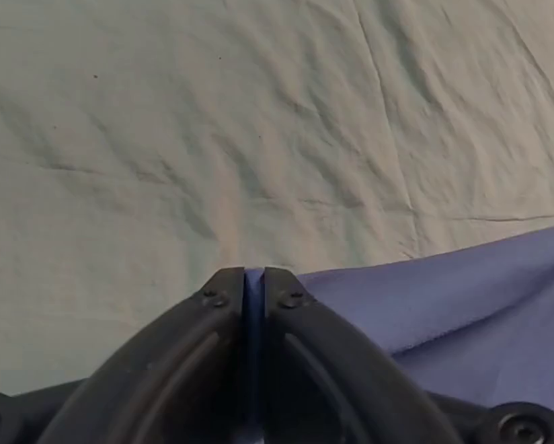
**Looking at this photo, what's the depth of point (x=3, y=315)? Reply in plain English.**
It's about 0.169 m away.

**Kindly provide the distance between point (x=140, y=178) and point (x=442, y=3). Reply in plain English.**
I'd say 0.354 m.

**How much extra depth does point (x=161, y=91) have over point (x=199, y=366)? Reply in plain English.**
It's 0.154 m deeper.

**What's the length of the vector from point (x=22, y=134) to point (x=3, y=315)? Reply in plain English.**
Just about 0.115 m.

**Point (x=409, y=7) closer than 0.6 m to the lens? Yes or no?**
Yes

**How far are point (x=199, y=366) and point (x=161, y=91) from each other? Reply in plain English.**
The distance is about 0.204 m.

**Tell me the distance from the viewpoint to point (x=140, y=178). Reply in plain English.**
0.212 m.

